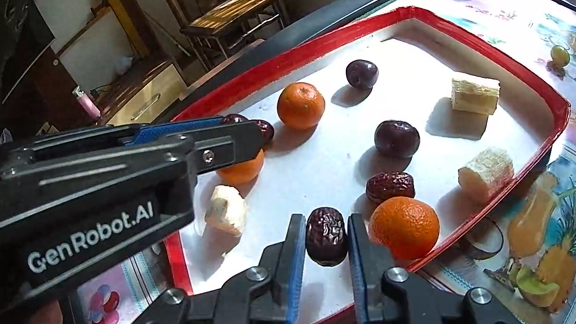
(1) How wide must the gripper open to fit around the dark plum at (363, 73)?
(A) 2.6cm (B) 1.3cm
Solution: (A) 2.6cm
